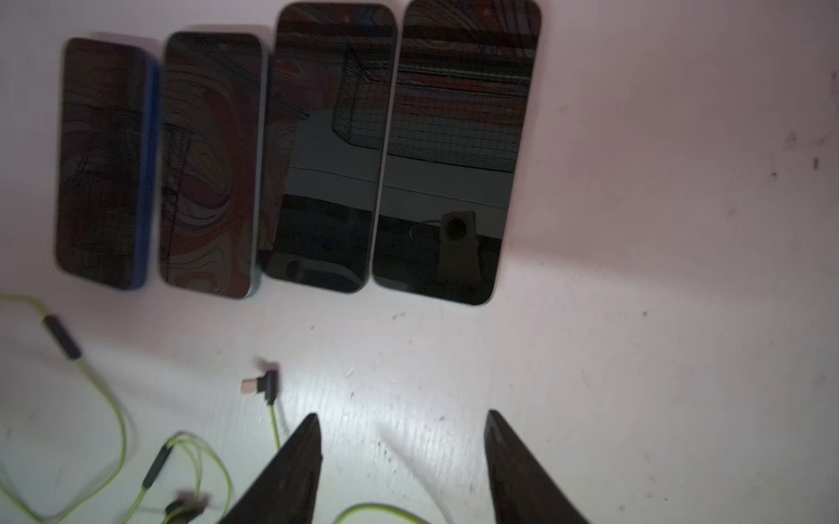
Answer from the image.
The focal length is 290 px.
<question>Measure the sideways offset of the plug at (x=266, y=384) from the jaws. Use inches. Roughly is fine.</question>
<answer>4 in left</answer>
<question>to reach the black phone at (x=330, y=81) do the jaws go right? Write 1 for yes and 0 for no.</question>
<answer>0</answer>
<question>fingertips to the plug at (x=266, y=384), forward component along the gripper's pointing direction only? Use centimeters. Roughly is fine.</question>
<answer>around 7 cm</answer>
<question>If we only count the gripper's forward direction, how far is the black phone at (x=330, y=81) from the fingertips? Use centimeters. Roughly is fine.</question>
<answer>around 13 cm</answer>
